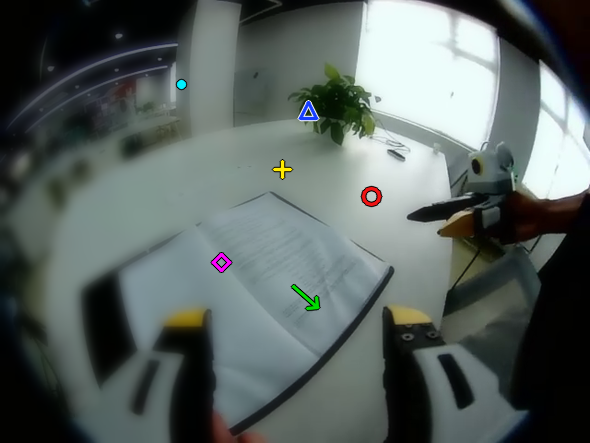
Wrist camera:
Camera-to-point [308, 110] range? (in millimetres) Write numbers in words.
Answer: Seven hundred sixty-eight millimetres.
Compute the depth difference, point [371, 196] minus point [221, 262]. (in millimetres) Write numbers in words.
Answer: Two hundred fourteen millimetres.
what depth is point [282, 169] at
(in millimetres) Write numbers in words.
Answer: Five hundred seventy-two millimetres.
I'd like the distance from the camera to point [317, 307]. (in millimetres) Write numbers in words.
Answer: Two hundred thirty-one millimetres.
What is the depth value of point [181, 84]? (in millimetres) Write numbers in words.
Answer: One thousand eight hundred seventy-one millimetres.
